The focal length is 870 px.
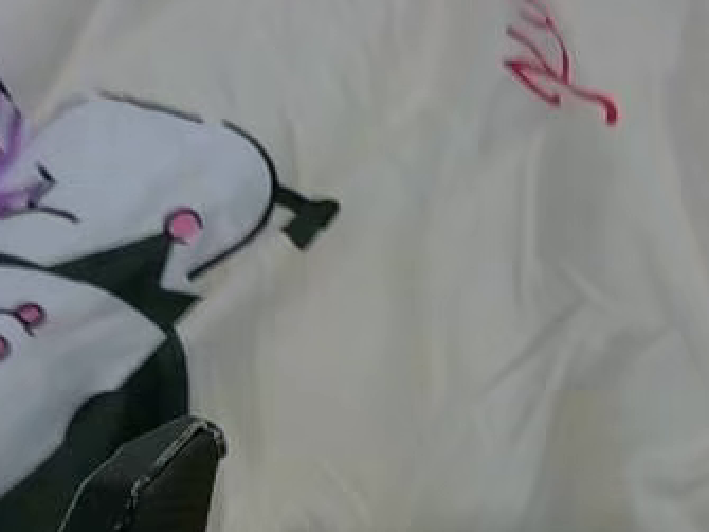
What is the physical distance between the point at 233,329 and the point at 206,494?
126 millimetres

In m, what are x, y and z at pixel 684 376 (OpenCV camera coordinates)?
(0.086, 0.029, 0.219)

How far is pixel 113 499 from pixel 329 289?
0.155m

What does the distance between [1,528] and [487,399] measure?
0.122 m

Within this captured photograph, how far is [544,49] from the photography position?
0.936 ft

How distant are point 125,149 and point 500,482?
14.7 cm

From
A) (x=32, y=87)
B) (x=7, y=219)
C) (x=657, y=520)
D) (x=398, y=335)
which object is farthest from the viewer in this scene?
(x=32, y=87)

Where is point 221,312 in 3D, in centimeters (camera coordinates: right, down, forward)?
(-3.5, 1.3, 23.3)

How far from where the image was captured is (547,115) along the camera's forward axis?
0.268m

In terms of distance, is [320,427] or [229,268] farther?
[229,268]

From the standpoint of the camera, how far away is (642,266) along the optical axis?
0.779ft

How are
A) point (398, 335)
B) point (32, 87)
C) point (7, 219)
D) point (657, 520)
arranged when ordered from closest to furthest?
point (657, 520) → point (398, 335) → point (7, 219) → point (32, 87)

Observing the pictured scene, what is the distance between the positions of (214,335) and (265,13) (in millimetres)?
124

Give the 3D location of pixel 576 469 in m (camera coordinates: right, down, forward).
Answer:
(0.055, 0.050, 0.206)

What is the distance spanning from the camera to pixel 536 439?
21.0 centimetres

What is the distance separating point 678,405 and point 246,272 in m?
0.120

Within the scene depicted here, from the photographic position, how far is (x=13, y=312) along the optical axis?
0.235m

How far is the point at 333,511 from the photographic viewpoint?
0.669 ft

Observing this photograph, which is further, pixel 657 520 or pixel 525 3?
pixel 525 3

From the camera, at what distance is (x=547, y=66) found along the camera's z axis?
28.0cm

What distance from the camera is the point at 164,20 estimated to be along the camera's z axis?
30.0 centimetres

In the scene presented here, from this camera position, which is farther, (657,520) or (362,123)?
(362,123)

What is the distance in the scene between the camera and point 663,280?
0.769 feet
